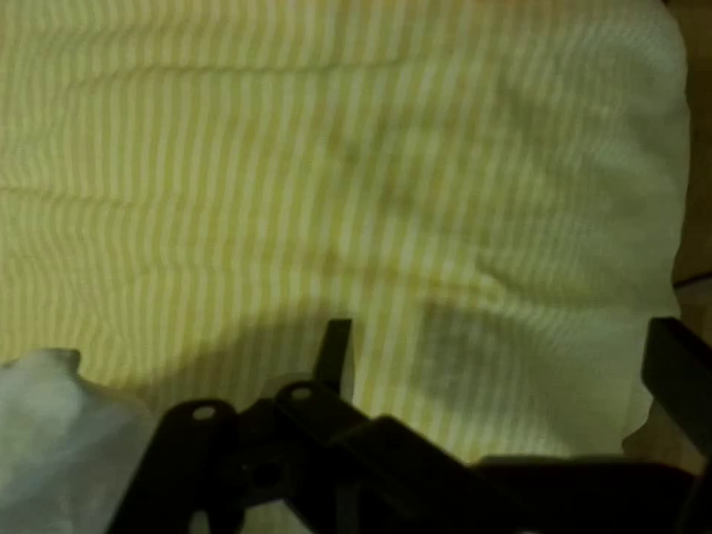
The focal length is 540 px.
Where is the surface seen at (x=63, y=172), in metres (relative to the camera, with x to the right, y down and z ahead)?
(-0.127, -0.041, 0.249)

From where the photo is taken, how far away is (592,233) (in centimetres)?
24.3

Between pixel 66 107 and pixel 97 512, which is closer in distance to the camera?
pixel 97 512

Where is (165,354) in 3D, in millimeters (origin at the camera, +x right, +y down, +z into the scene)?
(-80, 37, 237)

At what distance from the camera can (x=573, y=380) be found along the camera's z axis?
0.249 metres

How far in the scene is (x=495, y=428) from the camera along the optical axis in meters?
0.216

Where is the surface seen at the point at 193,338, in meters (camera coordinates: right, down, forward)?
(-0.066, 0.029, 0.230)

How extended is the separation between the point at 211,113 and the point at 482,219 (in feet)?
0.367

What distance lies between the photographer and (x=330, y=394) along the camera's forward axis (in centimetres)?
11.6

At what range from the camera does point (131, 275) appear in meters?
0.239

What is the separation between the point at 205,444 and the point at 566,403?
0.644 feet

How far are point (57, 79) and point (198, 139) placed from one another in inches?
3.02

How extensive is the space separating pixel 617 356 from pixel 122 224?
0.831 ft

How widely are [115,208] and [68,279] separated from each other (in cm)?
4.6

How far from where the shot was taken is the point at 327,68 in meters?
0.202

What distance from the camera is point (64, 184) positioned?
0.250 metres

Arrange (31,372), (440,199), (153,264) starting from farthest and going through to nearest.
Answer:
(153,264)
(440,199)
(31,372)

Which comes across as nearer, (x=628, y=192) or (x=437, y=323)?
(x=437, y=323)

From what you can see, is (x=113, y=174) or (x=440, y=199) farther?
(x=113, y=174)

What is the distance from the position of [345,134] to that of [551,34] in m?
0.092

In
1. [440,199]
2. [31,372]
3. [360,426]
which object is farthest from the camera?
[440,199]

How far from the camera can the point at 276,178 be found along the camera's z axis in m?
0.209

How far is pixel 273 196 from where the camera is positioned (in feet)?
0.689
